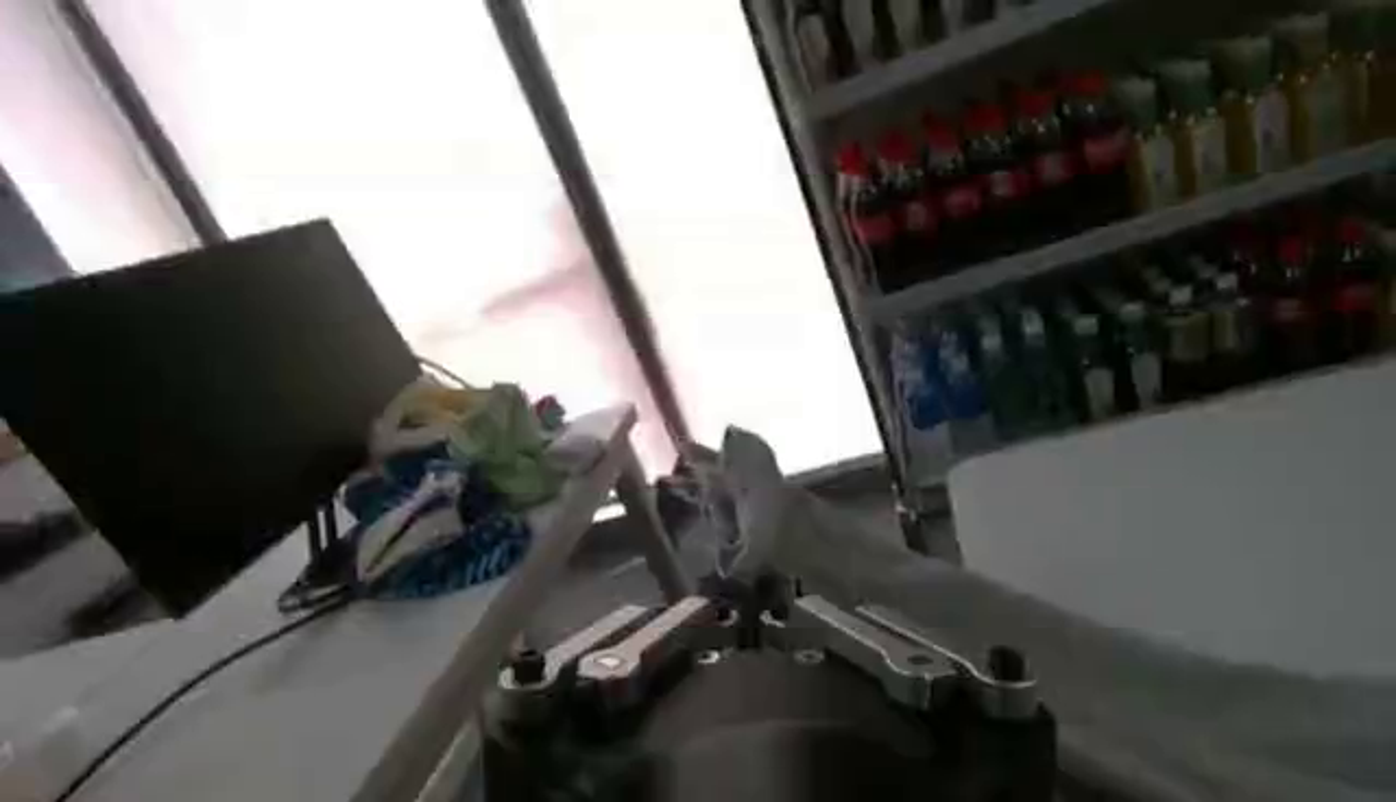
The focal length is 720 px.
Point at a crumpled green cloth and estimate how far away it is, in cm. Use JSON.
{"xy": [491, 439], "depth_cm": 87.7}
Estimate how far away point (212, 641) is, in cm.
81.7
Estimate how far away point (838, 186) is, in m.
1.30
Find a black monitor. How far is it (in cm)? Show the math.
Pixel: (199, 412)
Endpoints: (125, 268), (313, 511)
Apparent span = sqrt((313 - 125)^2 + (511 - 268)^2) = 307 px
Actual span ≈ 30.5 cm
Distance from the camera = focal length * actual span / apparent span = 720 * 30.5 / 307 = 71.5 cm
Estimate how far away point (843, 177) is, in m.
1.26
